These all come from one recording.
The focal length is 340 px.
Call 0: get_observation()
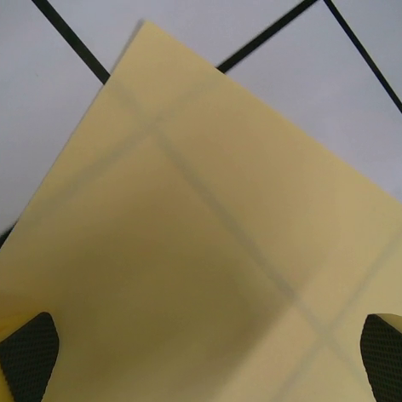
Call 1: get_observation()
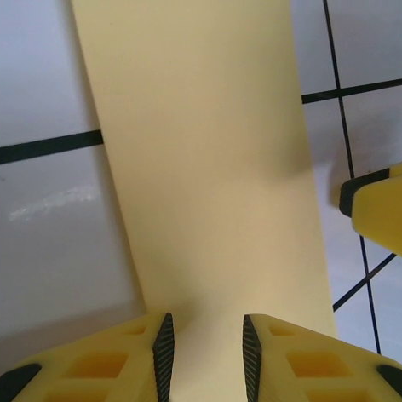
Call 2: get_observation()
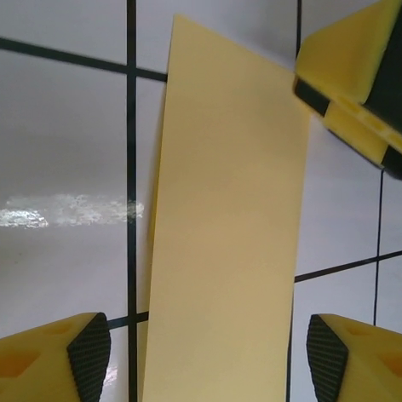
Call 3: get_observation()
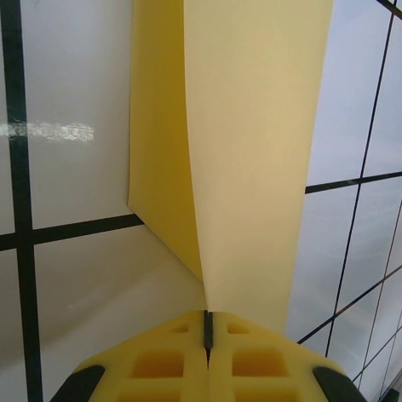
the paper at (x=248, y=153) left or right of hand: Right.
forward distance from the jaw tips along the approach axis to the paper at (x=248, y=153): 58 millimeters.
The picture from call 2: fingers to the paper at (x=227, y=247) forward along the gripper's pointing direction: 71 millimeters.
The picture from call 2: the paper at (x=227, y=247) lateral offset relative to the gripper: Right: 10 millimeters.
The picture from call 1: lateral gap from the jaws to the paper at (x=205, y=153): Left: 1 millimeter.
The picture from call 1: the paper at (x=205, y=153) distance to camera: 114 millimeters.
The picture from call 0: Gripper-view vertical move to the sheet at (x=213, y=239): Up.
